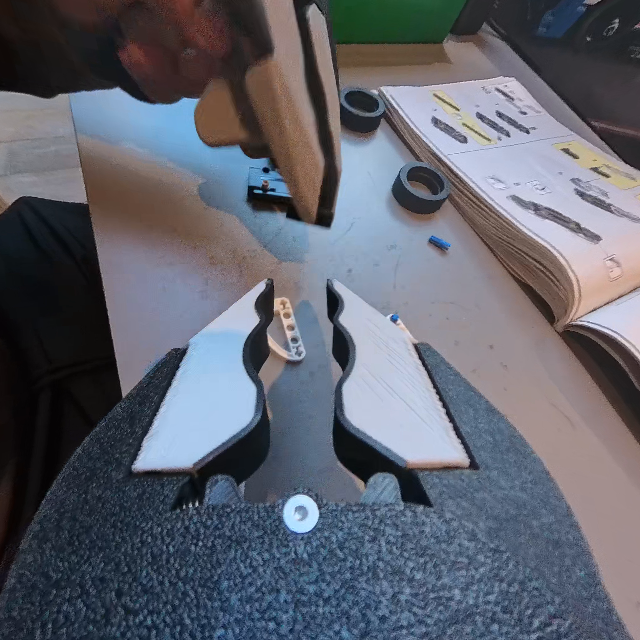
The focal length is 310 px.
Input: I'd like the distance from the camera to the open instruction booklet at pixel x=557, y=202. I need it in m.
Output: approx. 0.246 metres
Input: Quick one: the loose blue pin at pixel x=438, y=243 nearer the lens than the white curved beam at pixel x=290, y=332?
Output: no
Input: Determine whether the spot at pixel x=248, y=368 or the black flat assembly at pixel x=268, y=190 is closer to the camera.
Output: the spot at pixel x=248, y=368
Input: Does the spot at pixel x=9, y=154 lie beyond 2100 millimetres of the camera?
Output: no
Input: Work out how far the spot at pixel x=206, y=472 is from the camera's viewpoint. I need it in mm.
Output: approx. 62 millimetres
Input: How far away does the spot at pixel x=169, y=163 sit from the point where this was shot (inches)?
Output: approx. 8.4 inches
